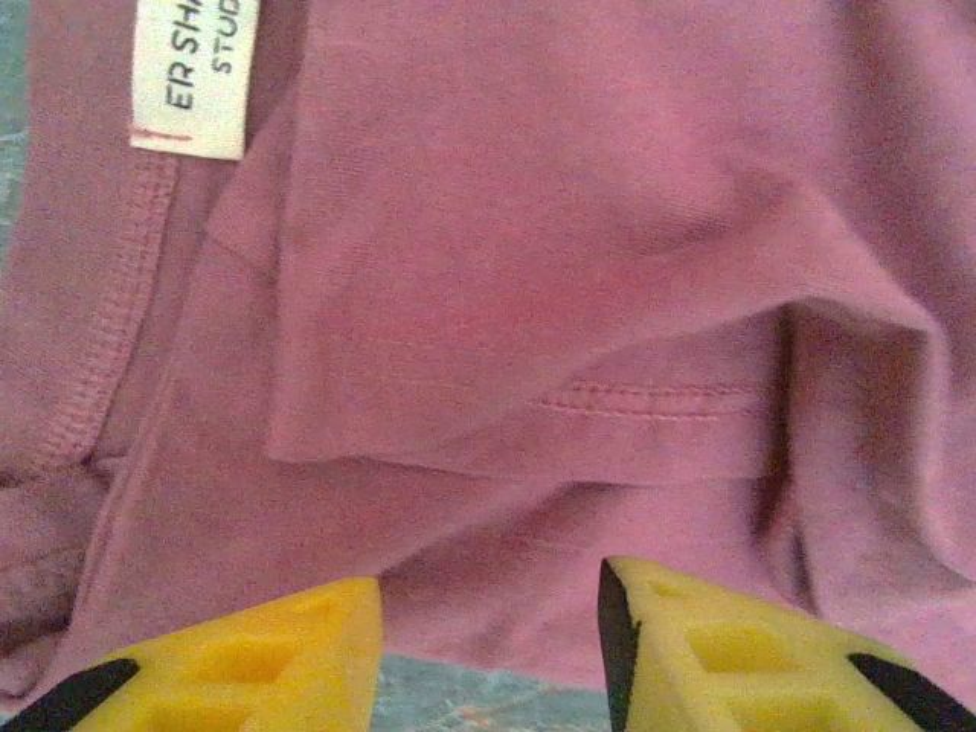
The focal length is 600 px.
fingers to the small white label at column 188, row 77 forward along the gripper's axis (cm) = 3
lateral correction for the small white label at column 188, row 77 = left
